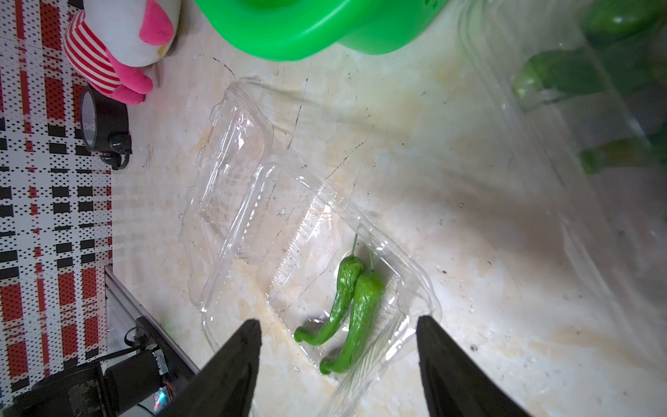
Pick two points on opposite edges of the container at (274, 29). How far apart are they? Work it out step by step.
Real size: about 11.4 cm
Edge pixels: (216, 30), (423, 30)
Size in pixels = 423 - 216 = 207 px
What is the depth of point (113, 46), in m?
0.266
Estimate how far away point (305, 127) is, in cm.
20.3
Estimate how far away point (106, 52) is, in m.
0.292
